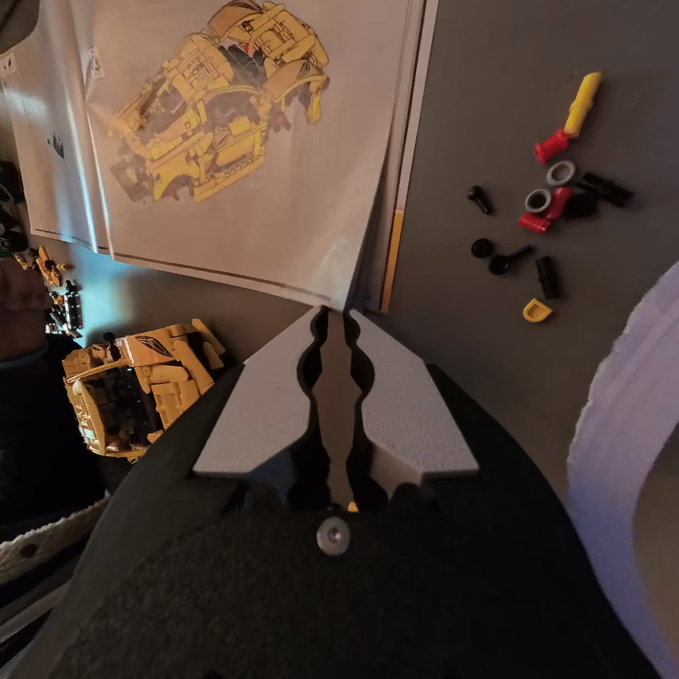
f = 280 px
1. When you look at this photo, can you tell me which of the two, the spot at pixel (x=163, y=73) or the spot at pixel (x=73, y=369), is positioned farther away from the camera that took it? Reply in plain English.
Between the spot at pixel (x=163, y=73) and the spot at pixel (x=73, y=369), the more distant from the lens is the spot at pixel (x=73, y=369).
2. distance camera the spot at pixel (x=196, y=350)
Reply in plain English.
The z-distance from the camera to the spot at pixel (x=196, y=350) is 216 mm.
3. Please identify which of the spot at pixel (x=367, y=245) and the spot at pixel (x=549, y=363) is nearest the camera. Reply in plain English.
Of the spot at pixel (x=367, y=245) and the spot at pixel (x=549, y=363), the shallower in depth is the spot at pixel (x=549, y=363).
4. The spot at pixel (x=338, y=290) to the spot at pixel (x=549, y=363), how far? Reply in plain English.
From the spot at pixel (x=338, y=290) to the spot at pixel (x=549, y=363) it is 101 mm.
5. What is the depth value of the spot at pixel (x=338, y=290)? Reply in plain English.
The z-distance from the camera to the spot at pixel (x=338, y=290) is 155 mm.
